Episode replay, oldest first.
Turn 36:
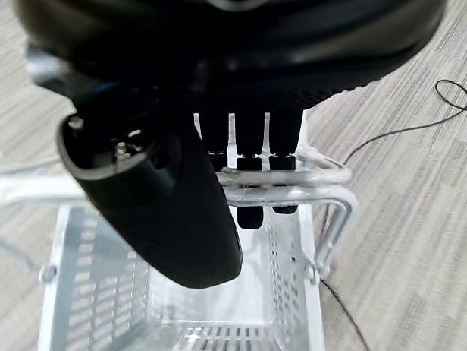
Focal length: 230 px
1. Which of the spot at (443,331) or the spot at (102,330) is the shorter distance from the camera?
spot at (102,330)
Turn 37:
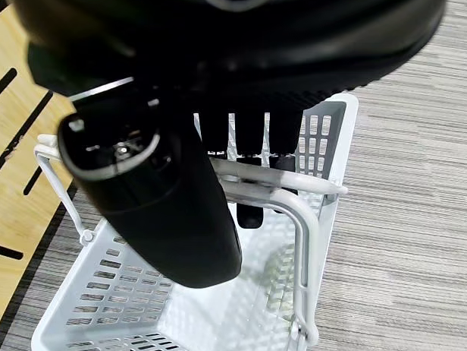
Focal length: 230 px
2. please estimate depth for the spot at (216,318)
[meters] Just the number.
0.373
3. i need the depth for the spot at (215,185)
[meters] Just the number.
0.075
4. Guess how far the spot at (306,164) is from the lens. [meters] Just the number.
0.387
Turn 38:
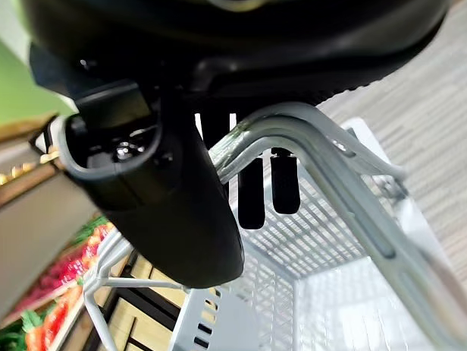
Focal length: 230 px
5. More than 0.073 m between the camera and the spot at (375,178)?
yes
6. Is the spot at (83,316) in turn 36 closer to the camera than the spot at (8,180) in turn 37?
yes
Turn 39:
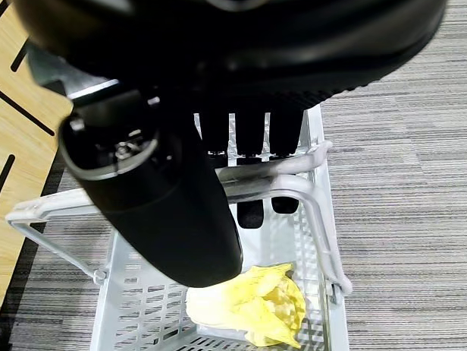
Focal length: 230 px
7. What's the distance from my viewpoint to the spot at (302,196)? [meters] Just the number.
0.109
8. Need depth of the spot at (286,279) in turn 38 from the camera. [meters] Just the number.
0.400
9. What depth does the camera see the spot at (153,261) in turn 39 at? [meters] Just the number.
0.081
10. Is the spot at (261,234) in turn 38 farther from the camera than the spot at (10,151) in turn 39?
no
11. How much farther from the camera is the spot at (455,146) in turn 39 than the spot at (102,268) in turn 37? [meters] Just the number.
0.395
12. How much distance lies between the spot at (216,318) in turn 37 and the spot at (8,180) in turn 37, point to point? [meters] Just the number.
0.503
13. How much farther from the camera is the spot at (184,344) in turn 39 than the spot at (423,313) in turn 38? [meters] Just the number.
0.239
